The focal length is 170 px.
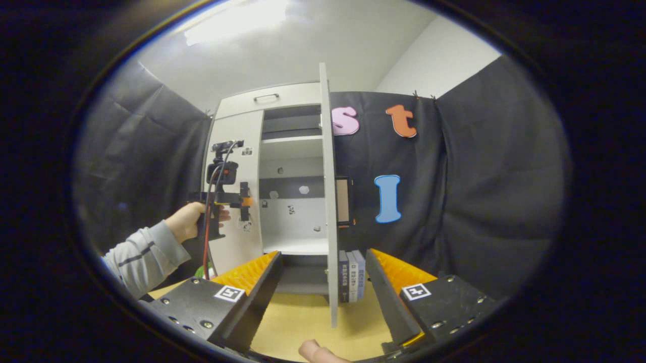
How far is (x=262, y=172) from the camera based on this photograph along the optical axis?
0.73m

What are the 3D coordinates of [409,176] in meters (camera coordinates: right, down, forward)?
(0.436, -0.054, 0.747)

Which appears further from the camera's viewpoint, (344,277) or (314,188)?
(314,188)

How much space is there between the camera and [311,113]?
55.0cm

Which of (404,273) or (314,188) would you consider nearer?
(404,273)

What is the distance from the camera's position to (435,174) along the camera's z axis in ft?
2.32

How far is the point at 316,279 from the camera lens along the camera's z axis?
2.023 ft

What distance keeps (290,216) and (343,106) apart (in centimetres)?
68.7

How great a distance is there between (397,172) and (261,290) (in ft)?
2.60

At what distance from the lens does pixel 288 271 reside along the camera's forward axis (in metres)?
0.68

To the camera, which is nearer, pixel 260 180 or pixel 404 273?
pixel 404 273

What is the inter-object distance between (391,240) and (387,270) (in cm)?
74.3

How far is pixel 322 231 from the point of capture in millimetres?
723

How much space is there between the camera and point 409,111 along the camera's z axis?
72.8 centimetres

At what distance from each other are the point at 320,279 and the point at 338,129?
0.81 metres

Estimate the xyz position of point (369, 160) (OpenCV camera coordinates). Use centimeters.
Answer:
(21.7, -13.9, 74.6)

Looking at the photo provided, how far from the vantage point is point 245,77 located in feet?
3.91
